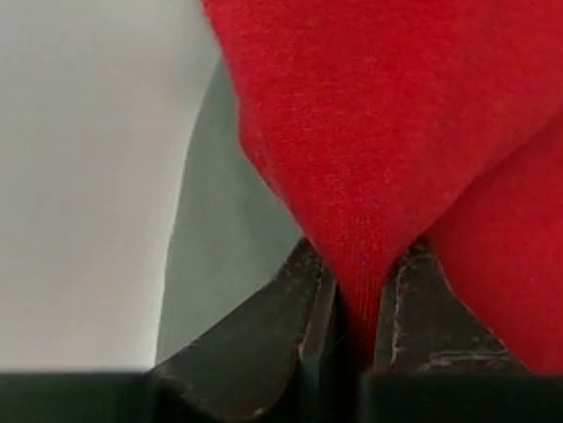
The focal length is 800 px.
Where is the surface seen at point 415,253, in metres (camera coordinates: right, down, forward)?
(0.021, 0.006, 0.122)

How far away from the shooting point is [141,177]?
0.416 meters

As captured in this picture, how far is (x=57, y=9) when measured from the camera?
0.354 m

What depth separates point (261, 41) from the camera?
0.116 m

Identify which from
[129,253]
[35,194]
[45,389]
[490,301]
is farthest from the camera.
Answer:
[129,253]

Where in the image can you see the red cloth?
(539, 84)

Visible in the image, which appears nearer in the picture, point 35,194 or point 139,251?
point 35,194

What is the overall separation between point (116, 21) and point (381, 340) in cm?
32.6

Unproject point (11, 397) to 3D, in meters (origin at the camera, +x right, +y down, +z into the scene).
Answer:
(-0.011, 0.008, 0.037)

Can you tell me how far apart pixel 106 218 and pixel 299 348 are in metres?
0.323

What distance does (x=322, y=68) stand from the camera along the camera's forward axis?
11.7cm

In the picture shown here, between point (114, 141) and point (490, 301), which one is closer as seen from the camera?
point (490, 301)

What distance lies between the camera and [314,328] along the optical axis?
9.5cm

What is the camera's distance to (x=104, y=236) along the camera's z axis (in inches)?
15.79

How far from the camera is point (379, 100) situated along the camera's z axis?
0.386 ft

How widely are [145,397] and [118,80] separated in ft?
1.201

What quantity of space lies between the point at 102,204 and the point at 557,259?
0.289 meters

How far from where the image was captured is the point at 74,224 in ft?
1.256
